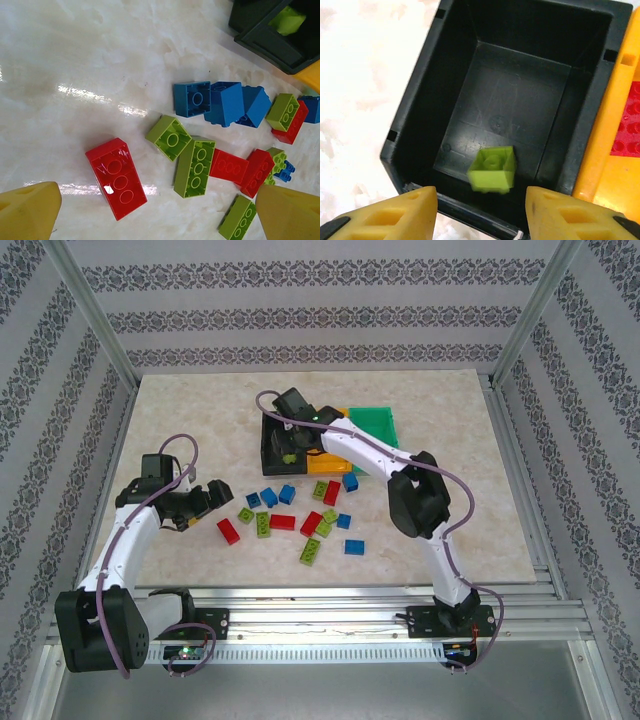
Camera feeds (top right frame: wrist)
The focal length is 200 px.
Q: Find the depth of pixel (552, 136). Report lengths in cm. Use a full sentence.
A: In camera coordinates, pixel (552, 136) has a depth of 17.9 cm.
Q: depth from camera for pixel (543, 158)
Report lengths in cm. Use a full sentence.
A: In this image, the depth of pixel (543, 158) is roughly 18.2 cm.
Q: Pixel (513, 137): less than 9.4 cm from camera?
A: no
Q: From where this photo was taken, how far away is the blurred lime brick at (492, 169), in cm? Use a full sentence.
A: The blurred lime brick at (492, 169) sits 15.9 cm from the camera.
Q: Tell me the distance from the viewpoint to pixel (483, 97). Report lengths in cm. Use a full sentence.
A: The camera is separated from pixel (483, 97) by 20.1 cm.
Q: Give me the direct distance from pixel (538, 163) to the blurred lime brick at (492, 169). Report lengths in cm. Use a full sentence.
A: The 3D distance between pixel (538, 163) and the blurred lime brick at (492, 169) comes to 5.2 cm.
